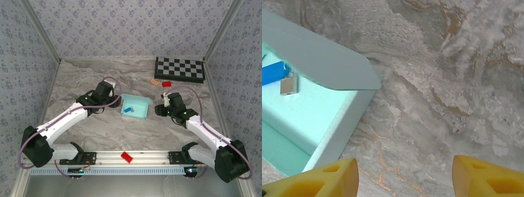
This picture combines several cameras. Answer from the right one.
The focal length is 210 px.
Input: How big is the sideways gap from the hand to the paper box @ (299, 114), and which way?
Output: left 10.7cm
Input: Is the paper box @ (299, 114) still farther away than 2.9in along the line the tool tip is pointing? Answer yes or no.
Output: yes
